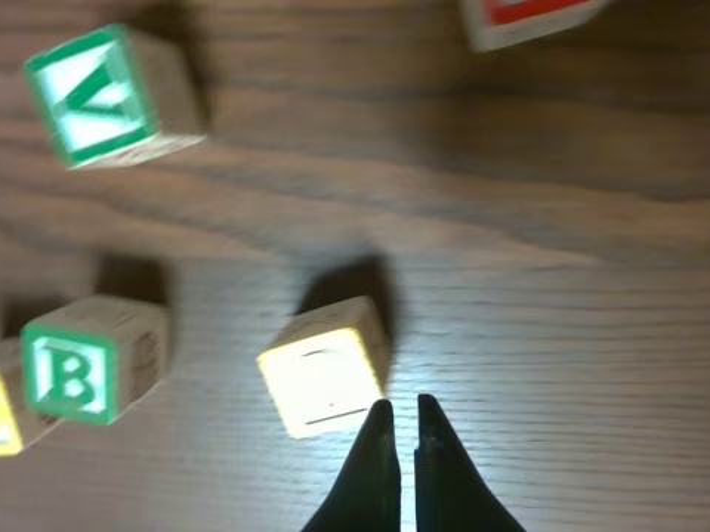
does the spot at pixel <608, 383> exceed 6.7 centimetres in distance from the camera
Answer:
Yep.
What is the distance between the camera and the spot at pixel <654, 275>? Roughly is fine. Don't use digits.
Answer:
Fourteen centimetres.
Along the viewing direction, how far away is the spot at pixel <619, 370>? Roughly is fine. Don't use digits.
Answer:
Fifteen centimetres.
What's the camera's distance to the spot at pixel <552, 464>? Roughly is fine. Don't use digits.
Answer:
Seventeen centimetres.
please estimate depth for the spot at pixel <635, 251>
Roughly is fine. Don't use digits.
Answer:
Fourteen centimetres.
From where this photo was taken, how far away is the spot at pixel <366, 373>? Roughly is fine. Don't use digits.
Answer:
Fourteen centimetres.
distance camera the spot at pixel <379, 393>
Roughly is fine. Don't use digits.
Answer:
Fifteen centimetres.
